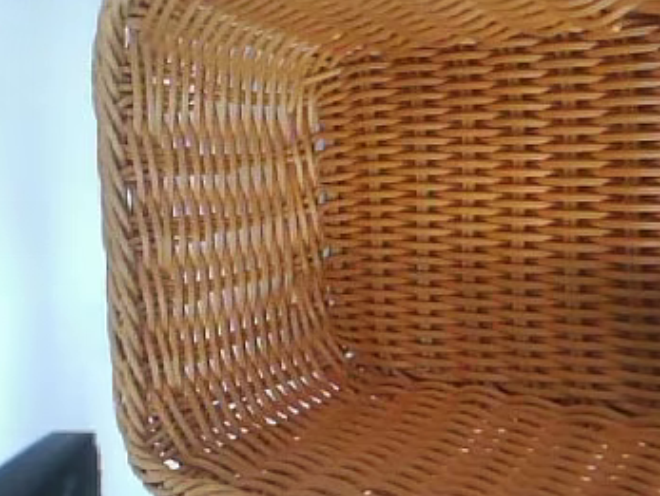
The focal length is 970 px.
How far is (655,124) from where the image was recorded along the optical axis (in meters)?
0.278

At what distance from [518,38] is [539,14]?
21 mm

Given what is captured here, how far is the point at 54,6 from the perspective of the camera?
521 mm

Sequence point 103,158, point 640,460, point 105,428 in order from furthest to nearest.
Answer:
point 105,428 → point 103,158 → point 640,460

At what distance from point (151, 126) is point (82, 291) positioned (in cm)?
20.2

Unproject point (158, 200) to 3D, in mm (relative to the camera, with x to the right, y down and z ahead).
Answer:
(-60, -17, 355)

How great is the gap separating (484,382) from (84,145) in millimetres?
273

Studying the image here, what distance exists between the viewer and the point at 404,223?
1.149ft

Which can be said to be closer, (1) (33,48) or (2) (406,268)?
(2) (406,268)

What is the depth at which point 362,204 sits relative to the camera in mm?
366

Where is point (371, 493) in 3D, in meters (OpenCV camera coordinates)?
(0.013, 0.074, 0.292)

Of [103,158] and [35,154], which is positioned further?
[35,154]

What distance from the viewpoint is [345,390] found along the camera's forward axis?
374mm

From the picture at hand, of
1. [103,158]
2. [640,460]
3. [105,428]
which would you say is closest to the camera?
[640,460]

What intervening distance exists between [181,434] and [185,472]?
0.020 metres

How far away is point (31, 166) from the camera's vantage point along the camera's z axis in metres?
0.554

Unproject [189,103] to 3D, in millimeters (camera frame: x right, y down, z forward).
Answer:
(-50, -52, 358)

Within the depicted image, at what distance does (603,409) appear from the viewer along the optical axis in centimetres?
29.5

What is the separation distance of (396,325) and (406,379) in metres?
0.020

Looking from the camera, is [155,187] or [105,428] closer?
[155,187]

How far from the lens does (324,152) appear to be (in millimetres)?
377

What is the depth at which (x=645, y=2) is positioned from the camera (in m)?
0.268

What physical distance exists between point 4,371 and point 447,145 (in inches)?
14.40
